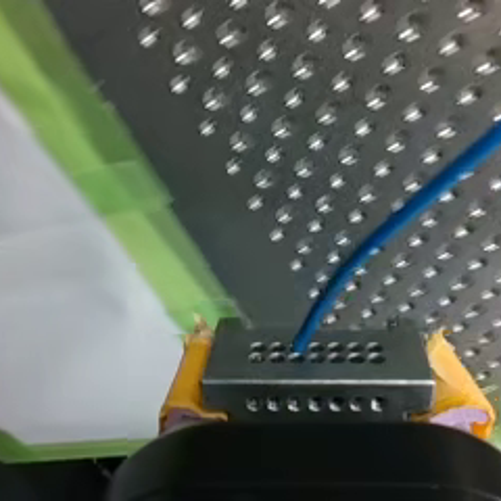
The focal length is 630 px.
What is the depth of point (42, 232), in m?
0.325
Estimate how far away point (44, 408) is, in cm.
47.0
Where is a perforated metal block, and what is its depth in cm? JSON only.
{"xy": [320, 370], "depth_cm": 11.0}
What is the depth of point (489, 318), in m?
0.300
